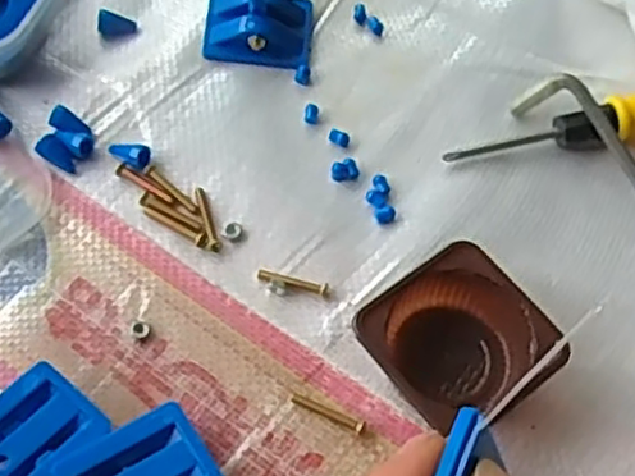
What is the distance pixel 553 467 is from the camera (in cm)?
27.9

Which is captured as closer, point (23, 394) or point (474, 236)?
point (23, 394)

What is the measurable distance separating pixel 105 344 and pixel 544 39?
22.2 centimetres

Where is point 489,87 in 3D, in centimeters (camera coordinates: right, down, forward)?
(7.0, -6.2, 34.9)

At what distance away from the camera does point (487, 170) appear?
0.330 m

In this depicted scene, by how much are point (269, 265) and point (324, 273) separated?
0.067 ft

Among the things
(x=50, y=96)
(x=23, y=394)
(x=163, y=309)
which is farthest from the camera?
(x=50, y=96)

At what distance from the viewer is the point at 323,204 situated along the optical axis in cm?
32.3

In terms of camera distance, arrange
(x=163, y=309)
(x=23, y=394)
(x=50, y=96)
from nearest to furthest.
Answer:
(x=23, y=394) → (x=163, y=309) → (x=50, y=96)

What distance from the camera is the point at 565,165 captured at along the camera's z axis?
33.2 cm

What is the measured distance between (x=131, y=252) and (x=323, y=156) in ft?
0.274

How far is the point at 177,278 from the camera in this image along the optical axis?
0.995ft

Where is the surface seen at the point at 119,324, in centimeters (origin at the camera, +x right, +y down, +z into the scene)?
(-7.0, 3.1, 29.7)

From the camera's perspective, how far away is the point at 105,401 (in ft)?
0.931

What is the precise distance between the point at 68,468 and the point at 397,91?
19.4cm

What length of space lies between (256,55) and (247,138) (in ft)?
0.126

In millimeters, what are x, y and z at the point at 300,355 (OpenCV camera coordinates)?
(-6, 41, 293)

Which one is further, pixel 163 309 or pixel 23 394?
pixel 163 309

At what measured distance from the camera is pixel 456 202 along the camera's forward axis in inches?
12.74

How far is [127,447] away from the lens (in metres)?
0.266

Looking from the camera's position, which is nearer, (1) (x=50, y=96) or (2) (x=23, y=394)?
(2) (x=23, y=394)

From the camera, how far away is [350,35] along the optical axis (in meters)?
0.361

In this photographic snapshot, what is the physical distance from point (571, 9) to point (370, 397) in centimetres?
19.7
